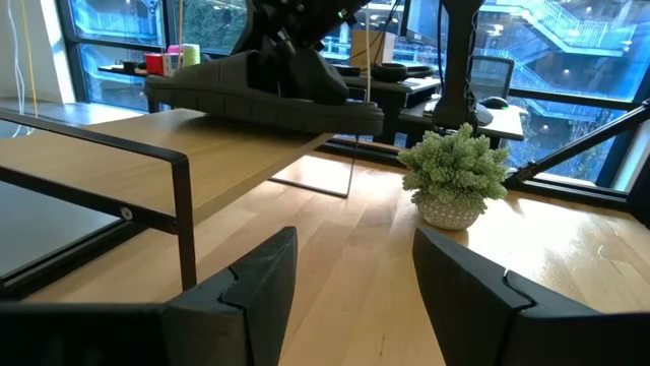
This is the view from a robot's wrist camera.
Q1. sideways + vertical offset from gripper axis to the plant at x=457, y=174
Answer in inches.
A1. right: 6.4 inches / down: 3.2 inches

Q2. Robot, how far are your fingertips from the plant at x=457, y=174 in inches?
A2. 14.6 inches

